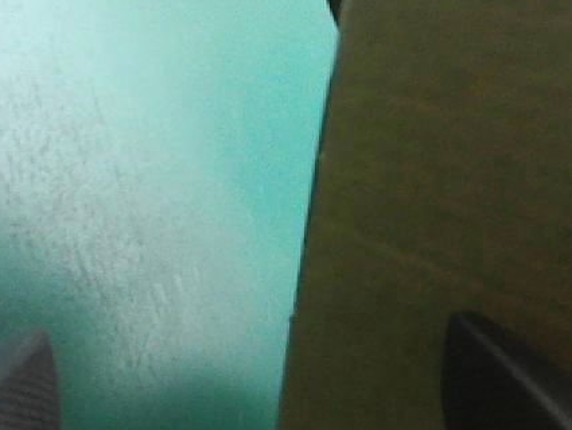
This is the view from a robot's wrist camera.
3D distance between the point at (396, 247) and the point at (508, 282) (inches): 0.9
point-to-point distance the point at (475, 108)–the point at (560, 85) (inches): 0.5
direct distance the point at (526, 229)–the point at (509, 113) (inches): 0.8
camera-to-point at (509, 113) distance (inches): 4.4
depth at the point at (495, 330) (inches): 4.4
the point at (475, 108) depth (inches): 4.5
